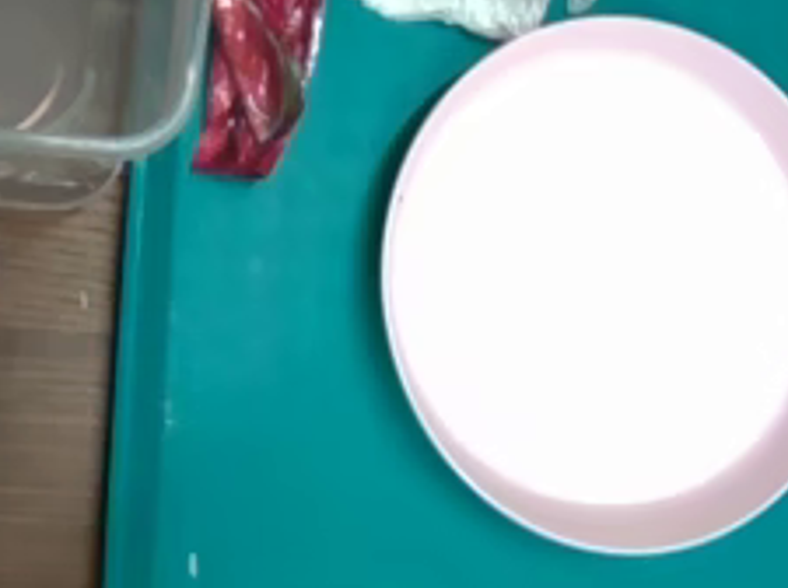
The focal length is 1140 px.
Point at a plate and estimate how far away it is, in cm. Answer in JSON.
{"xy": [618, 239], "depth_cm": 41.8}
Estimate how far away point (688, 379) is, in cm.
42.0
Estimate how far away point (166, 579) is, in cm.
36.6
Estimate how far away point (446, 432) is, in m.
0.391
